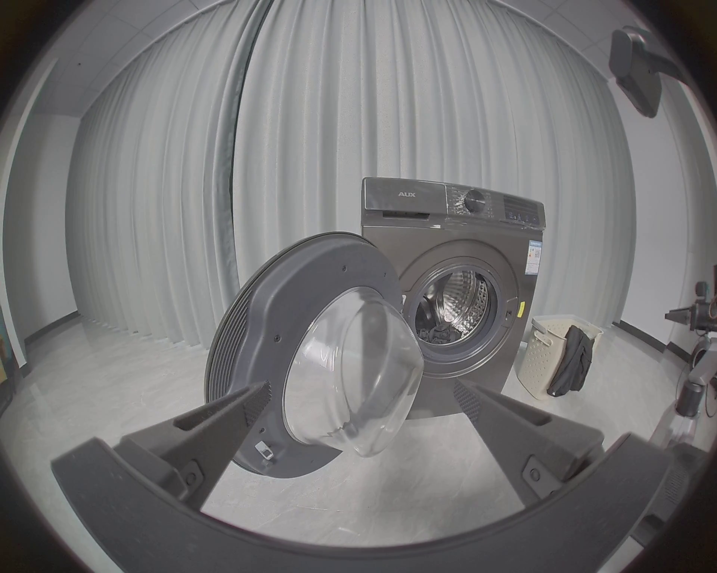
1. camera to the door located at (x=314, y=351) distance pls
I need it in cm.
approx. 23.2 centimetres
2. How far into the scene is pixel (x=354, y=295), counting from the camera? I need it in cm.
approx. 29.2 centimetres
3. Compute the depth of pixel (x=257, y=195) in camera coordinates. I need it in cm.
approx. 84.4 centimetres
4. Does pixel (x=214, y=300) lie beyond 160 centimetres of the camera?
no
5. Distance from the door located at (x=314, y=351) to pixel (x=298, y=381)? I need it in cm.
approx. 4.2 centimetres
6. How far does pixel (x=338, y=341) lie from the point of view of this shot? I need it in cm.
approx. 24.0 centimetres
